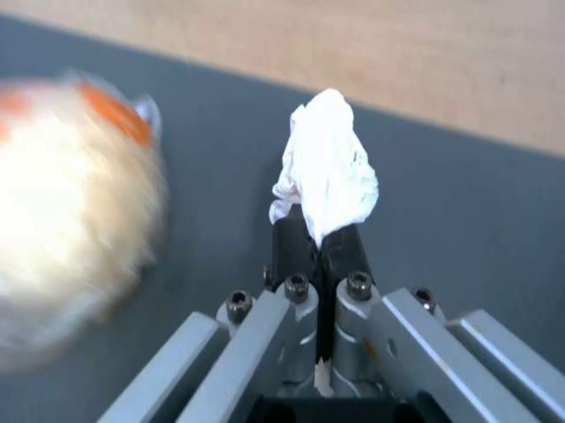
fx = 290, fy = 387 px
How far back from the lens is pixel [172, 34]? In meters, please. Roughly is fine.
0.23 m or so.
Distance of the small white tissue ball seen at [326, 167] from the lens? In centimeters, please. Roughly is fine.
About 12 cm.
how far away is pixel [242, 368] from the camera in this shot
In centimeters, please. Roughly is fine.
I'd estimate 6 cm.
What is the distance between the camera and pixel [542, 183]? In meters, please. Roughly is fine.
I'd say 0.17 m.
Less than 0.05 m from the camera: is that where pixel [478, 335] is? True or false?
False
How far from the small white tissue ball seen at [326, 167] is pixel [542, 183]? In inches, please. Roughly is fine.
They're about 5 in apart.
